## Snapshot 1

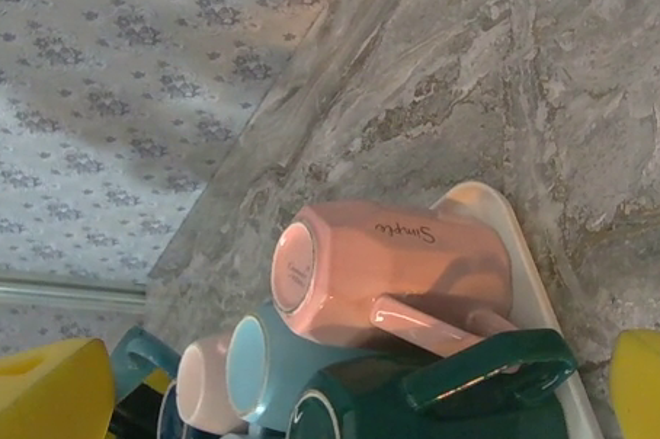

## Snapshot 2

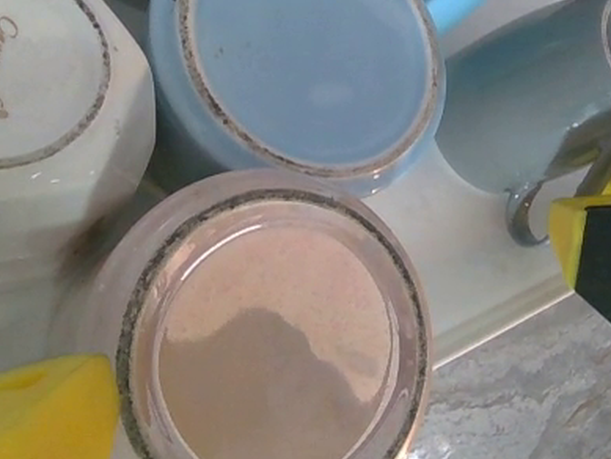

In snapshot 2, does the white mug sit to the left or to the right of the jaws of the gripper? Left
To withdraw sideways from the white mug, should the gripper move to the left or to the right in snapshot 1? Right
